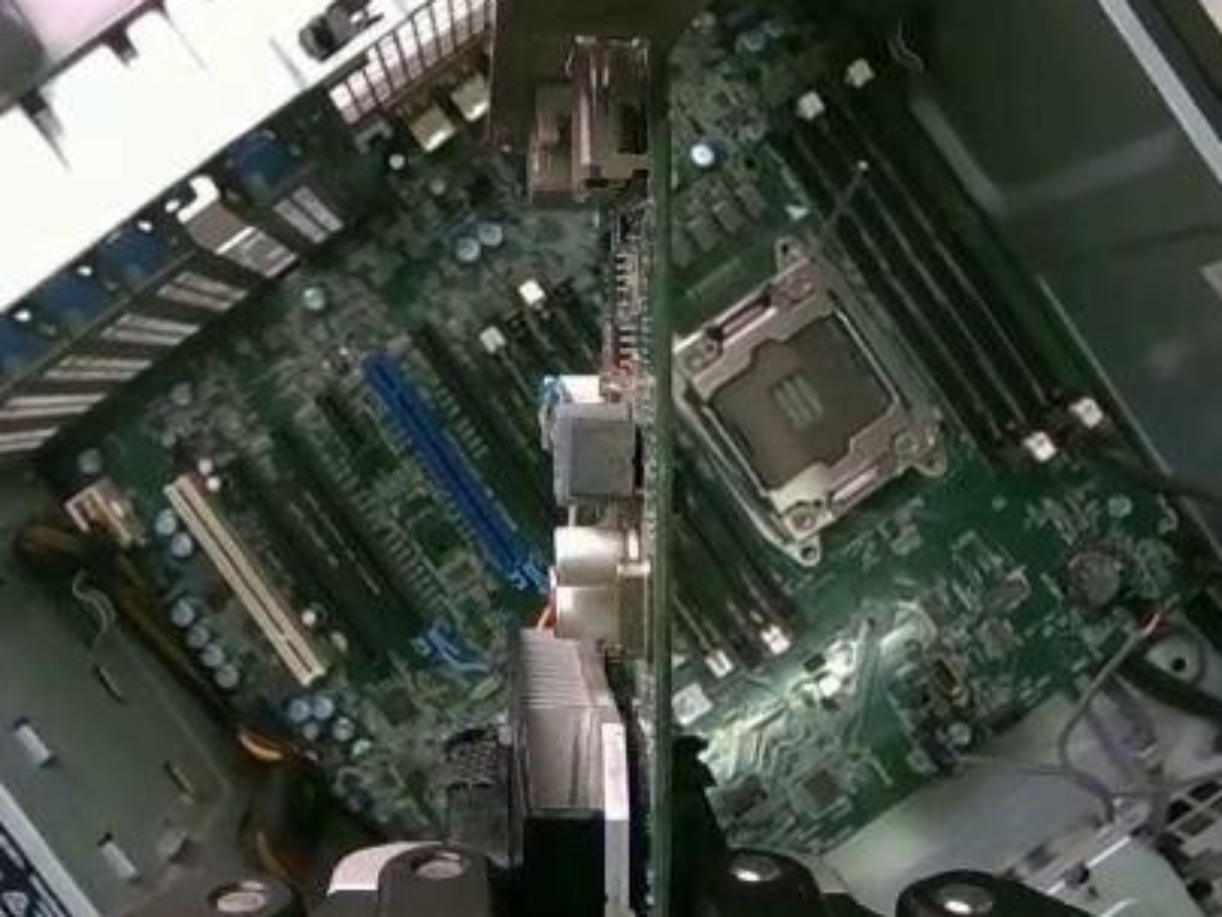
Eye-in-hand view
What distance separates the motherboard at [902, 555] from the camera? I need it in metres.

Approximately 0.430 m.

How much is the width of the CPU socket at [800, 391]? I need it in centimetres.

Approximately 7.5 cm.

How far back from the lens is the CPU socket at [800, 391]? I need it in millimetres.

Approximately 425 mm.

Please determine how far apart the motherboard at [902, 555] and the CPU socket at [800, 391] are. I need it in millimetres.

Approximately 70 mm.

